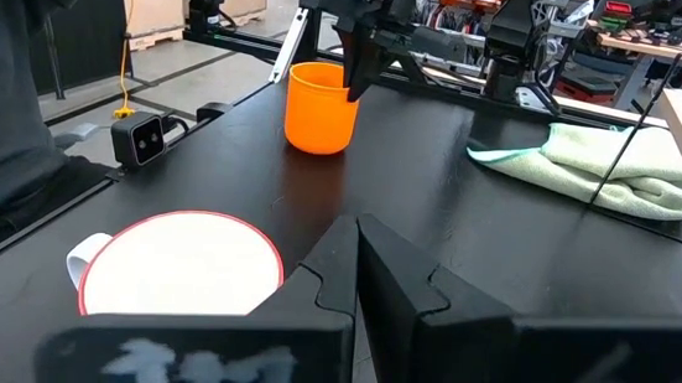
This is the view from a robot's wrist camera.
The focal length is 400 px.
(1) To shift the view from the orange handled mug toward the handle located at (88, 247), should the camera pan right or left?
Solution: left
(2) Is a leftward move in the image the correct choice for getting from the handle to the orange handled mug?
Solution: no
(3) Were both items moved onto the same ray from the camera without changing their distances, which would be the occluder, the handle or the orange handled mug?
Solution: the handle
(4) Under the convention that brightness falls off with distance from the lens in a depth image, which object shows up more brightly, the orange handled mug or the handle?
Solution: the handle
